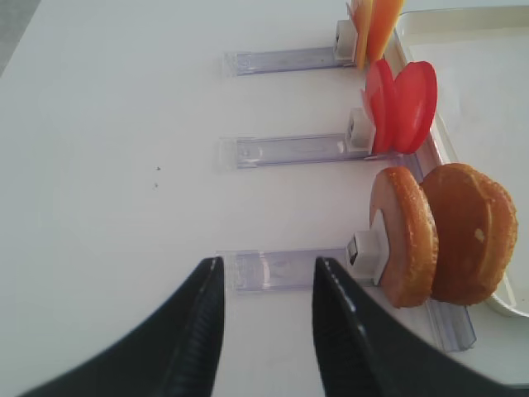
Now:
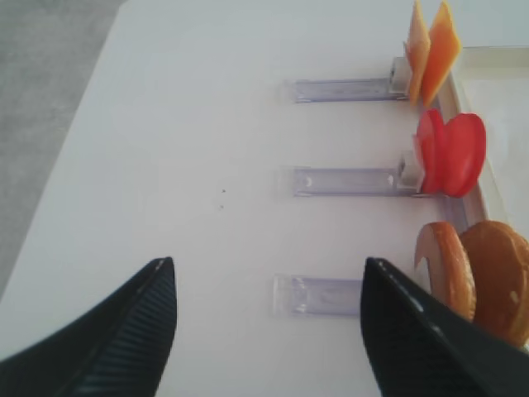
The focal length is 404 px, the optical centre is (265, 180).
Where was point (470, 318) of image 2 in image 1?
[433, 265]
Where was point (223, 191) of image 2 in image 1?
[157, 168]
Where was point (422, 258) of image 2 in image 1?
[377, 211]
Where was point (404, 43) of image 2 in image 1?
[347, 5]
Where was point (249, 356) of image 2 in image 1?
hidden
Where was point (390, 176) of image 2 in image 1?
[340, 142]
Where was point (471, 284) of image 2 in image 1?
[431, 224]
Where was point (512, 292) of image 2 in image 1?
[477, 230]
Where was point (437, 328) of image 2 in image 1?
on the gripper
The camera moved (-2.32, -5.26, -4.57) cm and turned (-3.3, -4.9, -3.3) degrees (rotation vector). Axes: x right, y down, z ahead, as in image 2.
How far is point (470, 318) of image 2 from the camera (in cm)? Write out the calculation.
In image 1: (433, 265)
Lens distortion: small
Without the rotation = (433, 265) rotated by (3.3, 4.9, 3.3) degrees = (468, 255)
Shift in y = 255 - 318 = -63 px
Pixels from centre = 255 - 180 = 75 px
Depth = (focal length · move down - pixels from centre · move ahead) / shift = (404 · (-5.26) - 75 · (-4.57)) / (-63) = (-2125.04 - (-342.75)) / (-63) = -1782.29 / (-63) = 28.3 cm
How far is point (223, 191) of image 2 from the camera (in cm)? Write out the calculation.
In image 1: (157, 168)
Lens distortion: small
Without the rotation = (157, 168) rotated by (3.3, 4.9, 3.3) degrees = (194, 140)
Shift in y = 140 - 191 = -51 px
Pixels from centre = 140 - 180 = -40 px
Depth = (focal length · move down - pixels from centre · move ahead) / shift = (404 · (-5.26) - (-40) · (-4.57)) / (-51) = (-2125.04 - 182.8) / (-51) = -2307.84 / (-51) = 45.3 cm
